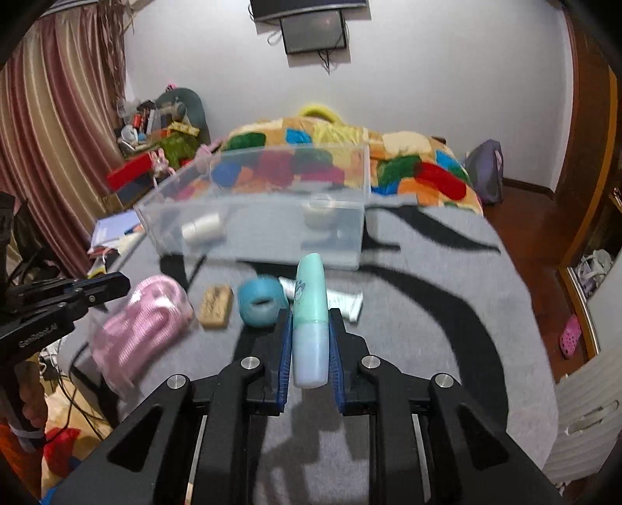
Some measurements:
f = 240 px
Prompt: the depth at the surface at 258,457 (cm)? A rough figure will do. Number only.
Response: 11

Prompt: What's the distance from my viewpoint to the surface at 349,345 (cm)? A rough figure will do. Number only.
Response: 9

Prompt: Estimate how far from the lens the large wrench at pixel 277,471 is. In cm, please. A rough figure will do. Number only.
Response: Not visible.

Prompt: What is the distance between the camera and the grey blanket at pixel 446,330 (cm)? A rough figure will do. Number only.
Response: 16

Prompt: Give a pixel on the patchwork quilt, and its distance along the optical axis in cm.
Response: 350,155, 29 cm

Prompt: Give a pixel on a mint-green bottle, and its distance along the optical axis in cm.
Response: 308,310, 11 cm

